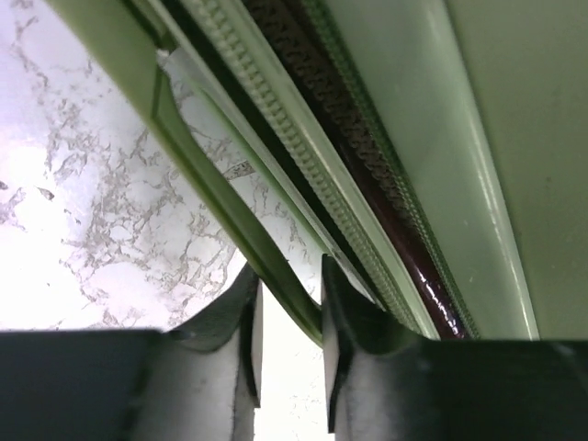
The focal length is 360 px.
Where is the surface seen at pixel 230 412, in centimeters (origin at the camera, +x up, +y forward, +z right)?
(-3.5, 6.6, -1.3)

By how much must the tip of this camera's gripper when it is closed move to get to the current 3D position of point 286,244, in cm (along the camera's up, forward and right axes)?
(0.5, 6.0, -0.6)

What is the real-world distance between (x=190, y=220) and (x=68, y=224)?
5.3 centimetres

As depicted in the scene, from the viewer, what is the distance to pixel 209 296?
7.74 inches

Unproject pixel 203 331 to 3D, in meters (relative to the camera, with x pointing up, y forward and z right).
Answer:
(-0.024, 0.078, -0.021)

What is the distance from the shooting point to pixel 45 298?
0.16 metres

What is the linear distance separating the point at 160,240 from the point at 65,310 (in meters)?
0.05

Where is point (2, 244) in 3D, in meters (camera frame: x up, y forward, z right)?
(-0.010, 0.149, -0.124)

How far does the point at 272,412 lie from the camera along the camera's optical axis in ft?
0.78

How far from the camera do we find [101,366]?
1.27 inches

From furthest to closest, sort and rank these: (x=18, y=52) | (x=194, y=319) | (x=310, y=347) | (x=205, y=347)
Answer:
(x=310, y=347), (x=18, y=52), (x=194, y=319), (x=205, y=347)

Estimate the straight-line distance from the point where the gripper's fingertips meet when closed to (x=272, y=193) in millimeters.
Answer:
60

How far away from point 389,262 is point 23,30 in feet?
0.53

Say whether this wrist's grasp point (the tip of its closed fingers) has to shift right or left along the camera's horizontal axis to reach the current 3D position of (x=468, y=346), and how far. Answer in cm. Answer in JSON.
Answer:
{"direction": "right", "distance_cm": 1.7}

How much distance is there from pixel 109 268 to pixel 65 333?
0.497 ft

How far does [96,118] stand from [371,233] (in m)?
0.12

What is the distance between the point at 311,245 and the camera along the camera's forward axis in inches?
8.53

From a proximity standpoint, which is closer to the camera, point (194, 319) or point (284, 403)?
point (194, 319)

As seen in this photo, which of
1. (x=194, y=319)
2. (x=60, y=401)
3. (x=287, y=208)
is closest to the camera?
(x=60, y=401)

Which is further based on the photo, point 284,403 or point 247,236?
point 284,403

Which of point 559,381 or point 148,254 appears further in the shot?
point 148,254

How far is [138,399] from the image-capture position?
0.04 m

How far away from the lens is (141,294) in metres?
0.18

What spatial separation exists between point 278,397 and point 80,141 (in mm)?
191

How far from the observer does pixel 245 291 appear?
0.11 meters

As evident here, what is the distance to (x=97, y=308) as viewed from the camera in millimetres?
172

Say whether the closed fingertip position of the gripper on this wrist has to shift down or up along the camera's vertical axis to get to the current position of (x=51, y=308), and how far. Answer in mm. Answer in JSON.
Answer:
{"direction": "down", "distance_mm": 21}
